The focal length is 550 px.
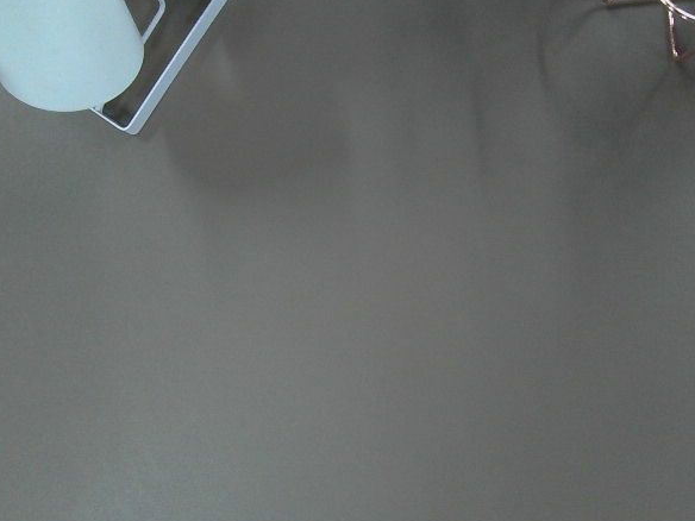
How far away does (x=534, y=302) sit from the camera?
359 mm

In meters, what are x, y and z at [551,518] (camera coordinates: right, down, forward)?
(0.132, 0.167, 0.358)

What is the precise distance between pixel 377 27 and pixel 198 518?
0.35 m

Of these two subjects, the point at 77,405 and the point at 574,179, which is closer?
the point at 574,179

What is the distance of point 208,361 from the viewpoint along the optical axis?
1.235 feet

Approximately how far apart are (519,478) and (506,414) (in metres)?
0.04

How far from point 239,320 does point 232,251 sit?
47 mm

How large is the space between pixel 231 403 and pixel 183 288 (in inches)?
3.33

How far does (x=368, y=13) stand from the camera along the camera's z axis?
368 mm

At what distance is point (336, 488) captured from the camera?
0.37 metres

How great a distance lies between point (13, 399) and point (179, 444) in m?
0.12

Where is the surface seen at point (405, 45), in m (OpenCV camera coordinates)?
(0.038, -0.142, 0.366)

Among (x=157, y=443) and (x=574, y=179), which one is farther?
(x=157, y=443)

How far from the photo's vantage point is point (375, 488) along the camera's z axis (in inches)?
14.46

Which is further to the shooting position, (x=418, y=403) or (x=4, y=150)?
(x=4, y=150)

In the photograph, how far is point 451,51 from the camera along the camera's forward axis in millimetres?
363

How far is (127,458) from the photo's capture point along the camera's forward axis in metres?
0.38

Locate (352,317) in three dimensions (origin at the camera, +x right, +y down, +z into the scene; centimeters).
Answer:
(0.4, 3.8, 36.9)

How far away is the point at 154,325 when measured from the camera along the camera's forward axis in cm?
37.9

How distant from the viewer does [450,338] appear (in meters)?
0.36

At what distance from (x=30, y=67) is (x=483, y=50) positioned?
10.44 inches
